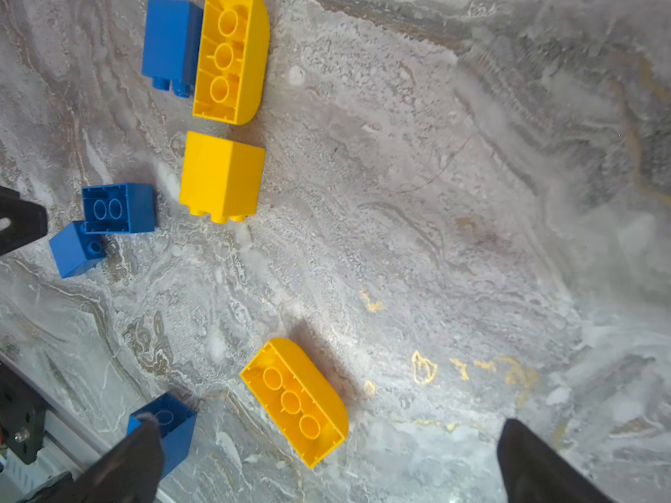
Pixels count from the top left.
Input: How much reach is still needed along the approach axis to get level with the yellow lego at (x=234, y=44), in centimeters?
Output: Approximately 15.2 centimeters.
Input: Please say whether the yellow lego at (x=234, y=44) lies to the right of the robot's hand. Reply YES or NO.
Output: NO.
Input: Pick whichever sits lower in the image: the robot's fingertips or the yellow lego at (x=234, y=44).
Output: The robot's fingertips.
